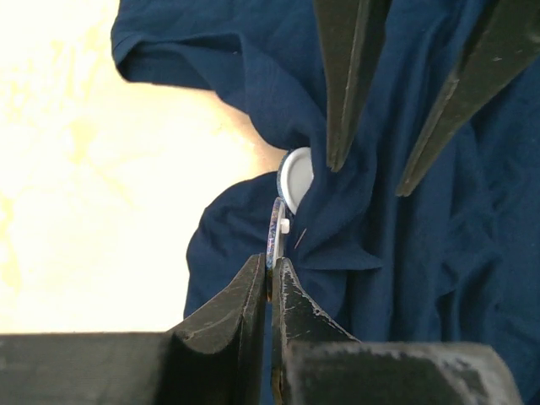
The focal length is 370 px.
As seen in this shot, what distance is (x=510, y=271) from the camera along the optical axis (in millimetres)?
248

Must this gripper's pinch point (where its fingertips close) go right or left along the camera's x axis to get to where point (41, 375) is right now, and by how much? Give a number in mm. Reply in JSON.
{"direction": "left", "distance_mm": 21}

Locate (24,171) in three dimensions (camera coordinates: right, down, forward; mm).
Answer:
(-179, -22, 274)

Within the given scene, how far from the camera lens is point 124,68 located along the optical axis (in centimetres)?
27.7

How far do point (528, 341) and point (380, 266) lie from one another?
4.76 inches

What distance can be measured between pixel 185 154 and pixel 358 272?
15.0 cm

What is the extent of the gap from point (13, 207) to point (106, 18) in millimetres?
158

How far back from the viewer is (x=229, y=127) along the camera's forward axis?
10.72 inches

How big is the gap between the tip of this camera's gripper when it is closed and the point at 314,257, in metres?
0.075

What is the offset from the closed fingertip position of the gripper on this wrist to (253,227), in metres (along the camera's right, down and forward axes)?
(-0.012, -0.007, 0.112)

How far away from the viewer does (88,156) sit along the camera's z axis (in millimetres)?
274

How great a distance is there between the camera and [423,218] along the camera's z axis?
0.238m

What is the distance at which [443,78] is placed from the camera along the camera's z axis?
0.840ft

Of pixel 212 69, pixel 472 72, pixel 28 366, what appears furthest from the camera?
pixel 212 69

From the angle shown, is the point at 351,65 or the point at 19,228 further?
the point at 19,228

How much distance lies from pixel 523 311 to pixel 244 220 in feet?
0.678

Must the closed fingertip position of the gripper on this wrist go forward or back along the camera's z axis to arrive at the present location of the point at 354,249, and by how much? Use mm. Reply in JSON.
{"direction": "forward", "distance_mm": 88}

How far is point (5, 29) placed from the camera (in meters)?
0.287

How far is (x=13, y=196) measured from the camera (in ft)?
0.893

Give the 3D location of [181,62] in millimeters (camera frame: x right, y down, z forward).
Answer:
(-65, -104, 273)

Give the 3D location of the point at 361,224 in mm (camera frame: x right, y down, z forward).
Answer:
(64, 15, 251)

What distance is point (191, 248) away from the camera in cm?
25.5

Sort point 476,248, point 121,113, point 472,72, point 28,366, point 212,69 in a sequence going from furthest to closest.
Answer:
point 121,113
point 212,69
point 476,248
point 472,72
point 28,366

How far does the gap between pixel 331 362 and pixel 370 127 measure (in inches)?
10.07

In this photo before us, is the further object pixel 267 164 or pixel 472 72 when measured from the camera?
pixel 267 164

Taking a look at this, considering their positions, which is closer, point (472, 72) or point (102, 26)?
point (472, 72)

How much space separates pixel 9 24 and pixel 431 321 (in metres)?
0.377
